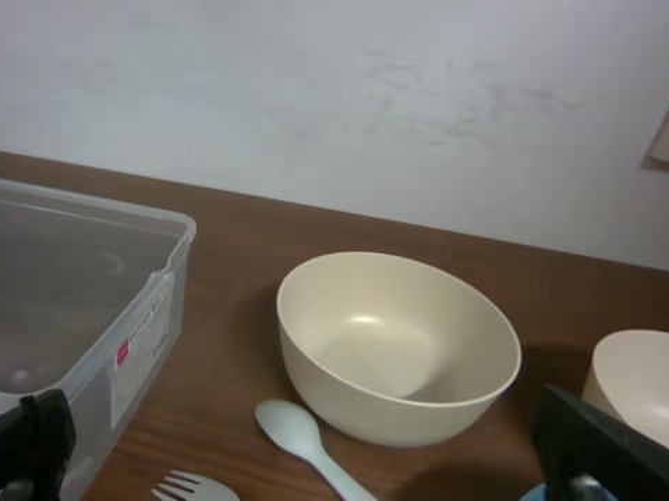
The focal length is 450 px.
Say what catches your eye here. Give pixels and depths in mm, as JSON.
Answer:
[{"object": "cream bowl", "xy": [397, 347], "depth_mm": 388}, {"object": "container", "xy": [45, 205], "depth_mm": 321}, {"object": "spoon", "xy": [303, 434], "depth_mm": 286}, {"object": "wall", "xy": [266, 96], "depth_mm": 574}]

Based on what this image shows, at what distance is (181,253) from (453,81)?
0.415 m

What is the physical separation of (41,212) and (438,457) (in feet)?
1.101

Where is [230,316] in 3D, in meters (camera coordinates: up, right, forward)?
(-0.058, -0.092, 0.392)

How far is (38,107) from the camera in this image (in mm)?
596

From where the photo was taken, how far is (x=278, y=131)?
0.595 metres

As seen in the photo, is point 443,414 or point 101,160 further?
point 101,160

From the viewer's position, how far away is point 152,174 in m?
0.633

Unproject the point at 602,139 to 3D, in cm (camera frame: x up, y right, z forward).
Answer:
(13.5, 32.4, 57.9)

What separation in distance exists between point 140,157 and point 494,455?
562 mm

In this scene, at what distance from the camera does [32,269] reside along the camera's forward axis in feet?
1.147

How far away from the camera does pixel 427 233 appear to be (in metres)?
0.627

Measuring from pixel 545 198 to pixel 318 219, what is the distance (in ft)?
0.979

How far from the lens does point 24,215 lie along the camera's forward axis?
32.6 cm

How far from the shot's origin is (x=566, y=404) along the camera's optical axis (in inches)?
3.51

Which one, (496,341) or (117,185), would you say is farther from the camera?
(117,185)

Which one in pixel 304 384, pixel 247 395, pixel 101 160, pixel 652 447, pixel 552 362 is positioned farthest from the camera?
pixel 101 160

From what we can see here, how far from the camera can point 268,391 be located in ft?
1.059
